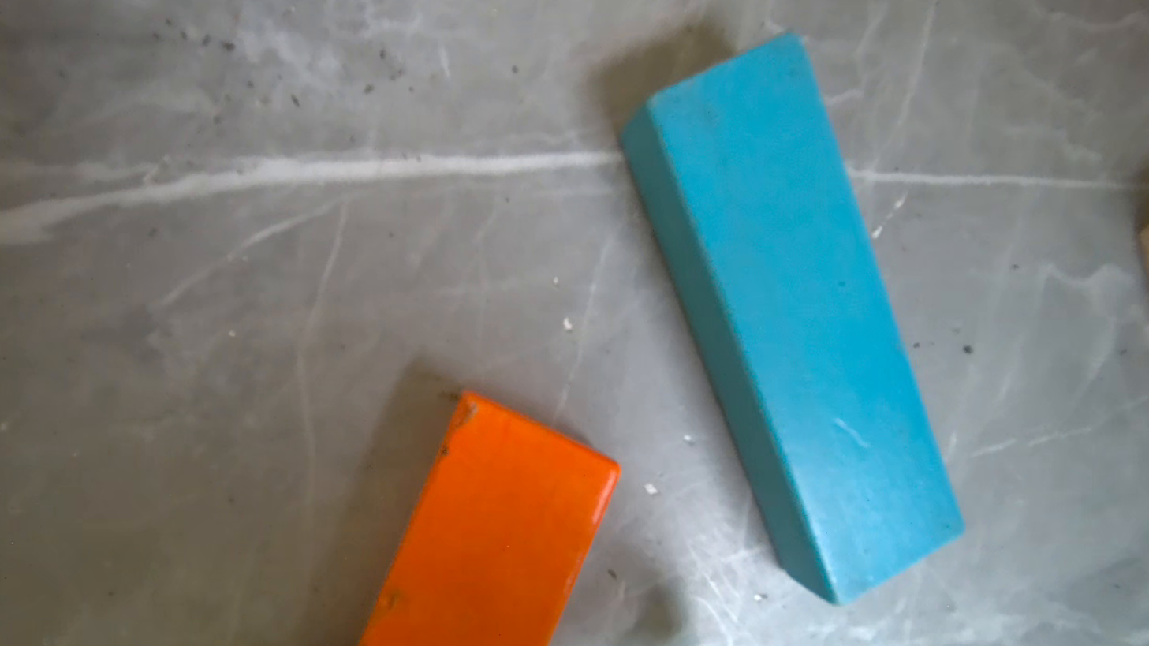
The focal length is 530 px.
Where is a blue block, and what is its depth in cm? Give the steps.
Position in the image: (788, 315)
Endpoints: (704, 72), (884, 581)
Span in pixels = sqrt((884 - 704)**2 + (581 - 72)**2) = 540 px
True span ~ 8.9 cm
Distance from the camera = focal length * true span / span in pixels = 530 * 8.9 / 540 = 8.7 cm
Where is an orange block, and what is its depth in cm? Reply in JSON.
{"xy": [460, 636], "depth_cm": 8.6}
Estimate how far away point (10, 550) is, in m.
0.09
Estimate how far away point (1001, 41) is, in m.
0.11
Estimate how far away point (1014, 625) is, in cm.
11.8
